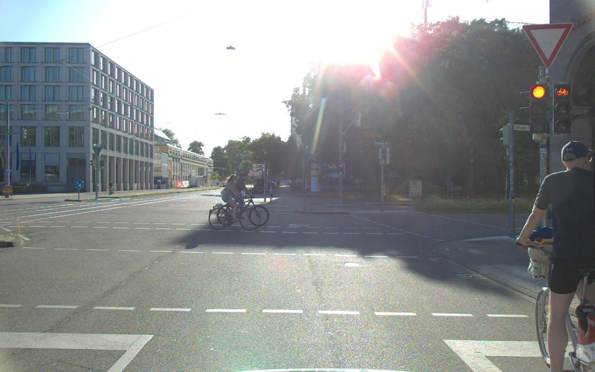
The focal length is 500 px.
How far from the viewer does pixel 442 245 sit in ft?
43.1

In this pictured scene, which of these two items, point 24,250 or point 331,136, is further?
point 331,136

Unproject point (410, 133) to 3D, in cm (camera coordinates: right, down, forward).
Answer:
(926, -408, 4286)

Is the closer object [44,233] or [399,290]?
[399,290]

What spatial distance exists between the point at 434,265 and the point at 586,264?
664cm

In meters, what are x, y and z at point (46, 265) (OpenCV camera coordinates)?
(-4.66, 1.43, 9.12)

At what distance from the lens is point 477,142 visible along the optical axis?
4310cm

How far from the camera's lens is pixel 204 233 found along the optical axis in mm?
15235

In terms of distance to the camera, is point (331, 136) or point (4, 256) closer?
point (4, 256)

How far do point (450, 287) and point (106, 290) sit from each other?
5.22 meters

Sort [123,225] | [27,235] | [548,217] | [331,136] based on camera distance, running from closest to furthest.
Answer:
[548,217] < [27,235] < [123,225] < [331,136]

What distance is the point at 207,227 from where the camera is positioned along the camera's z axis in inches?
645

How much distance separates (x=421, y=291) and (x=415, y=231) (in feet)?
31.6

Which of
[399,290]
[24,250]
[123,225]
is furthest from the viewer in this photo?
[123,225]

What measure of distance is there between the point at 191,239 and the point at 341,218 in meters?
9.15

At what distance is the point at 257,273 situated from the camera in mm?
8865

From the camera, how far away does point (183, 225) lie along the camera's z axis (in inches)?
703

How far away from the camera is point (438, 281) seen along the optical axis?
849 cm

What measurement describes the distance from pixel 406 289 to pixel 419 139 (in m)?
39.8

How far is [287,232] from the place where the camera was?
16.0 m

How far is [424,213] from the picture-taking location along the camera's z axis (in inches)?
944

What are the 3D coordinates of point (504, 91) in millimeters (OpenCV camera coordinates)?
(19905, -8593, 49193)

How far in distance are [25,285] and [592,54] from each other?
45.1 feet
